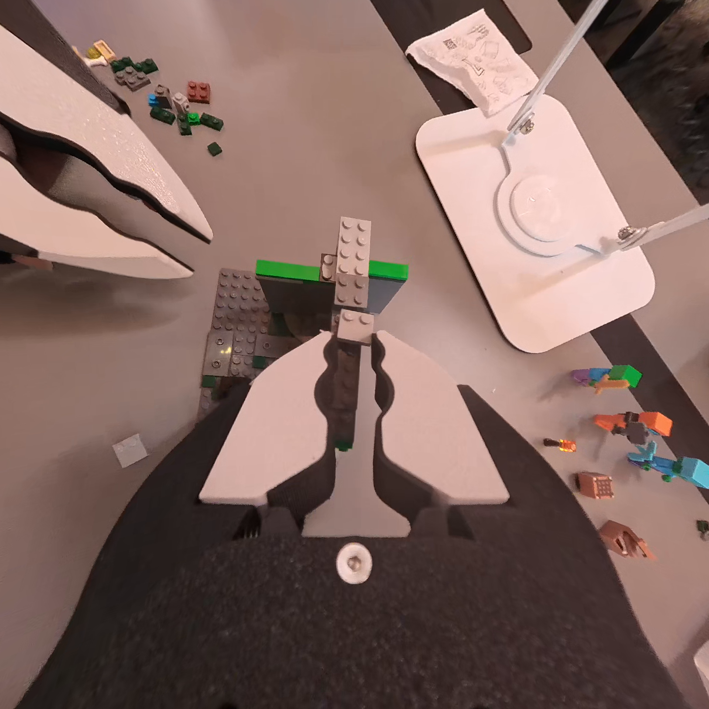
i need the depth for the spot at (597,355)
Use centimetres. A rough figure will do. About 26 cm
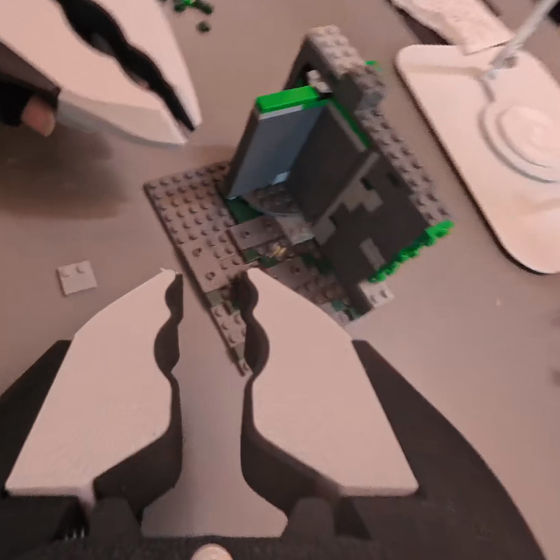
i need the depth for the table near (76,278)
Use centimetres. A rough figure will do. About 18 cm
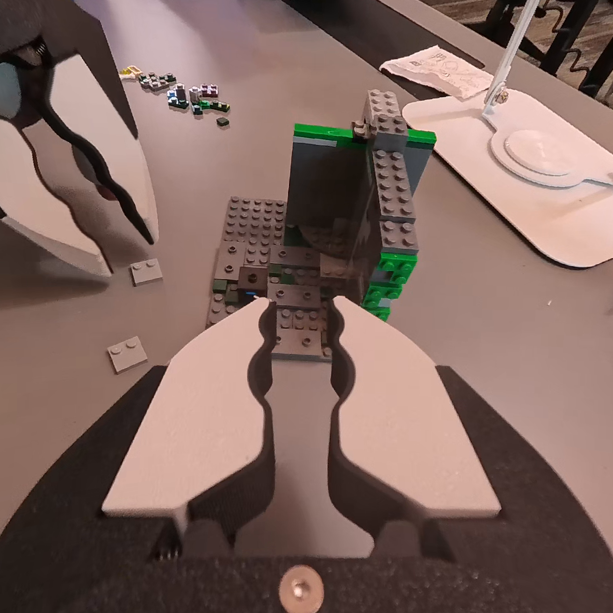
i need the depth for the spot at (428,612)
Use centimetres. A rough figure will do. About 5 cm
